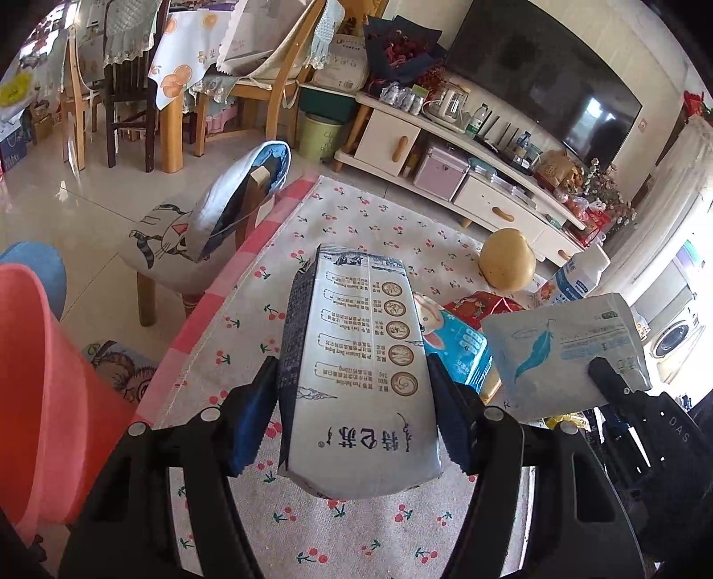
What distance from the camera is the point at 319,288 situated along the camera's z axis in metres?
0.13

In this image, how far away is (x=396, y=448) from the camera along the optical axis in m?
0.08

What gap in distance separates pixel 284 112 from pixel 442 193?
987mm

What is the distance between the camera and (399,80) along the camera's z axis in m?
1.03

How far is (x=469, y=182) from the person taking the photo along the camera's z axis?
1208 millimetres

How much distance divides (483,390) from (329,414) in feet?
0.56

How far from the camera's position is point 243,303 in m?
0.21

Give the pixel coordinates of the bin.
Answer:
[40,392]

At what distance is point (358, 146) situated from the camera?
1233 mm

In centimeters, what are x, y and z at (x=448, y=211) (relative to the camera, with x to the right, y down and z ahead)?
(54.1, -44.8, 143.5)

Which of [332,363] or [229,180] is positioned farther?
[229,180]

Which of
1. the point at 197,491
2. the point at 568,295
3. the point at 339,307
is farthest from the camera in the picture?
the point at 568,295

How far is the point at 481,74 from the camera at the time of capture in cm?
98.5

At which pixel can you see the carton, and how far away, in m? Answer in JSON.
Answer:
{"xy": [356, 379], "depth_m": 0.099}

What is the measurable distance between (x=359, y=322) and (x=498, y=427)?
0.07 m

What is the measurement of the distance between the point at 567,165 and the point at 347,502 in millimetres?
1854

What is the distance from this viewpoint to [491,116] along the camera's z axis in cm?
117.7

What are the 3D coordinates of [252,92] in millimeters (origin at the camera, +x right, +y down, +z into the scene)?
(-438, -873, 913)
